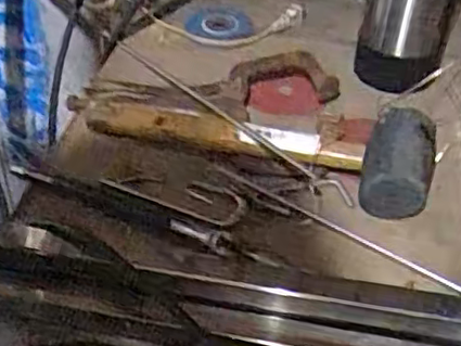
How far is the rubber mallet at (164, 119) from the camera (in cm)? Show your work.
Edge pixels: (86, 126), (436, 155)
Actual size ≈ 35.2 cm
Size in pixels = √((436 − 86)² + (155 − 126)²) = 351 px
Focal length ≈ 680 px
Distance = focal length × actual size / size in pixels = 680 × 35.2 / 351 = 68.2 cm
